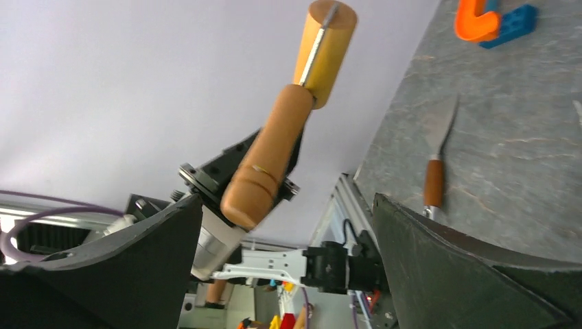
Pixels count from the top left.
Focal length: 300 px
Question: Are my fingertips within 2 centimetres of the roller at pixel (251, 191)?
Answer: no

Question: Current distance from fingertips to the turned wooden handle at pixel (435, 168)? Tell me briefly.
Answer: My estimate: 39.3 centimetres.

